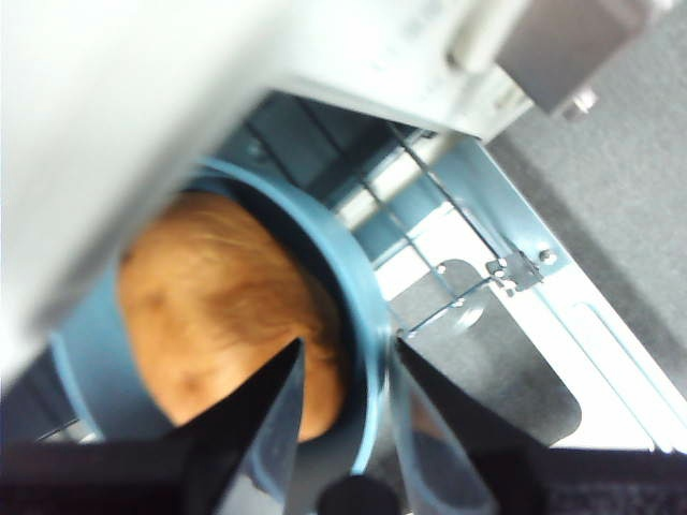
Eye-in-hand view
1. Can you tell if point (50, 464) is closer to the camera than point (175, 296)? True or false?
true
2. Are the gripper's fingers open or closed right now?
They look nearly closed, with only a narrow gap between the tips.
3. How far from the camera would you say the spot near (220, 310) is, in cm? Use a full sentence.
The spot near (220, 310) lies at roughly 13.4 cm from the camera.
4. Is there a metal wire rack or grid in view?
Yes, there is.
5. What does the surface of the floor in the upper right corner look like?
Grey and finely speckled
